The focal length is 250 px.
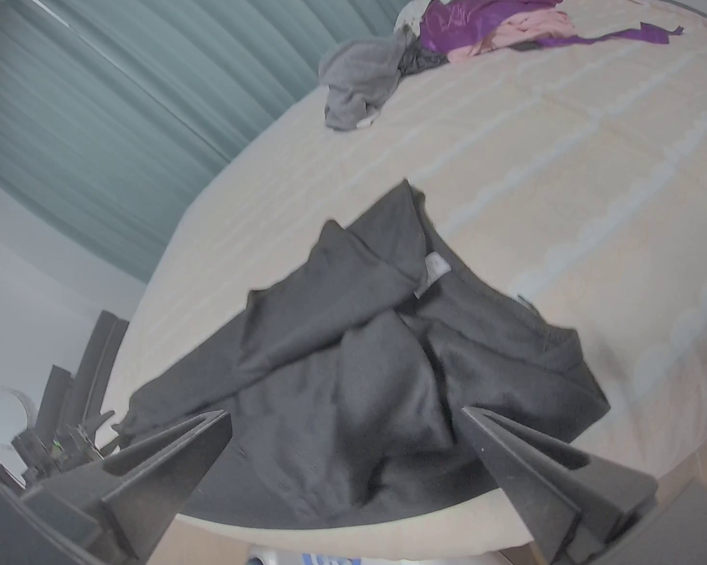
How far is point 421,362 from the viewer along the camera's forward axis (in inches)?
4.81

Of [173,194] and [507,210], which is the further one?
[173,194]

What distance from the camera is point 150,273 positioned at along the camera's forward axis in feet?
6.505

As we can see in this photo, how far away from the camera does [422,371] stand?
119mm

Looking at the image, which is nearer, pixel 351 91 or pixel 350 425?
pixel 350 425

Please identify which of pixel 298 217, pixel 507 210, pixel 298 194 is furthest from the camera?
pixel 298 194

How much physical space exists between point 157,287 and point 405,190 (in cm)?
97.5

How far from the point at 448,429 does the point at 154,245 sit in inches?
96.10

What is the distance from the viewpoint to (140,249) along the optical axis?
1758 millimetres

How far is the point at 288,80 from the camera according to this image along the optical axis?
3.787 feet

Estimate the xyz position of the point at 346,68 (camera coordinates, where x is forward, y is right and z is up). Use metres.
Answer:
(0.360, -0.008, 0.376)

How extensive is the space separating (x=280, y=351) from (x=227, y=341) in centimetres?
10.5

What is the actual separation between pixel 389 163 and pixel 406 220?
120mm

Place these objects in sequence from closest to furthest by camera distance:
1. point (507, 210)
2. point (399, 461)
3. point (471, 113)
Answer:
point (399, 461)
point (507, 210)
point (471, 113)

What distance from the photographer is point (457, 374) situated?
0.112 metres

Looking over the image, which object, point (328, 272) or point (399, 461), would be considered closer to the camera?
point (399, 461)

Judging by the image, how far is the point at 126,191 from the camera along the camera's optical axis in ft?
4.457

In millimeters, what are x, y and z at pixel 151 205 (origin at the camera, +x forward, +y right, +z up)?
(1503, -1512, 596)

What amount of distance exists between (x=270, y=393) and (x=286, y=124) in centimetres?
98.1

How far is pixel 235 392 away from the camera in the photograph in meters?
0.200

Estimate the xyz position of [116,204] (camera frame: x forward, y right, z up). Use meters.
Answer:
(1.399, -1.816, 0.622)

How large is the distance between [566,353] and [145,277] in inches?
113.12

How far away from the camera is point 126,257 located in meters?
1.773
